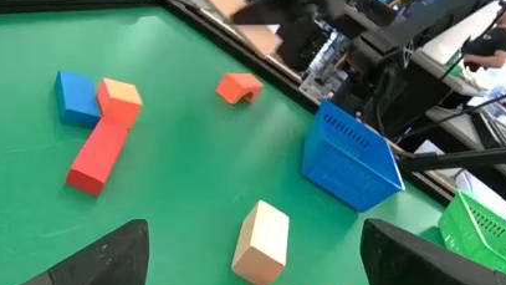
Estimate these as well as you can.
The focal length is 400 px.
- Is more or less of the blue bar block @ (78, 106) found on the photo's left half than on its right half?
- more
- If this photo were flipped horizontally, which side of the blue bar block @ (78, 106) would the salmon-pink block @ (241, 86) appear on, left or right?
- left
